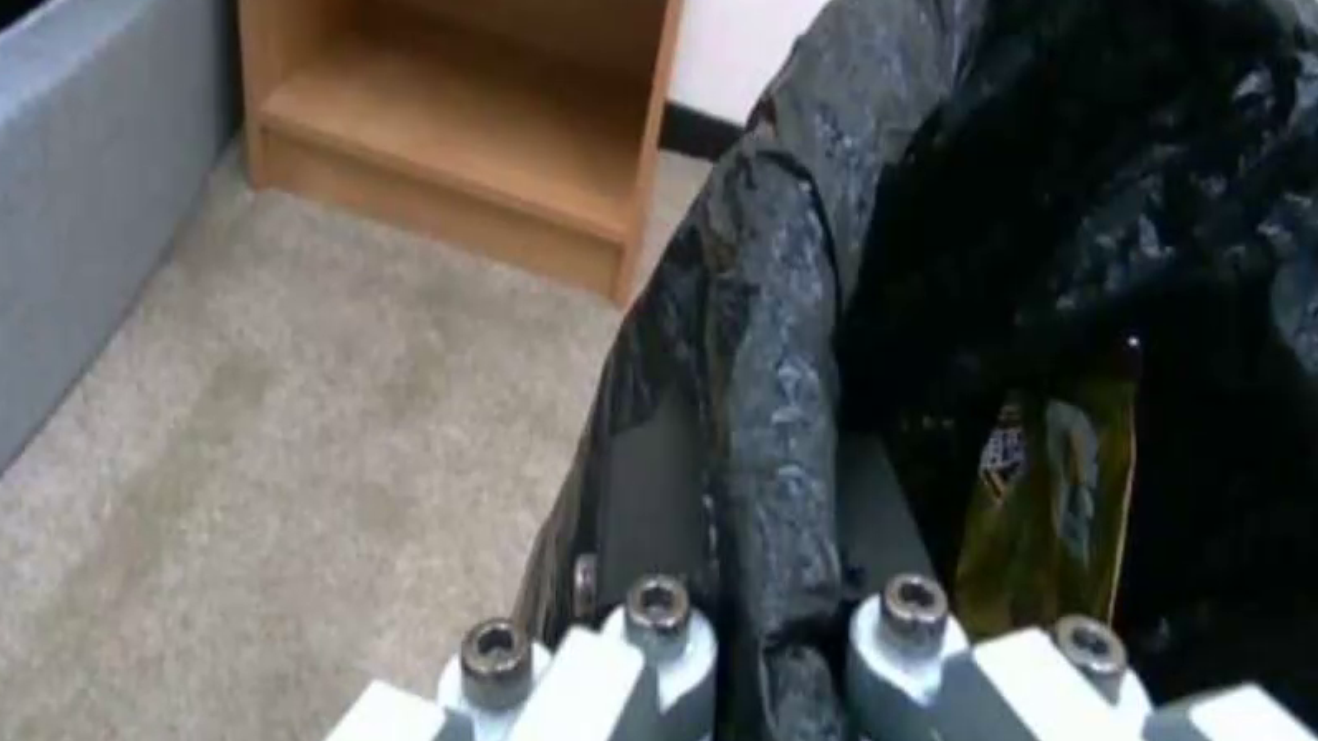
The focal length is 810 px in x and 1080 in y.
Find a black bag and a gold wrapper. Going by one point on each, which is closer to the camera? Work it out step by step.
Black bag: at (1125, 123), depth ≈ 17.3 cm
Gold wrapper: at (1049, 485), depth ≈ 21.1 cm
Comparison: 17.3 < 21.1
Closer: black bag
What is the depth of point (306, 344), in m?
0.70
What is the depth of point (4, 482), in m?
0.54
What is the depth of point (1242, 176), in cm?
17.3
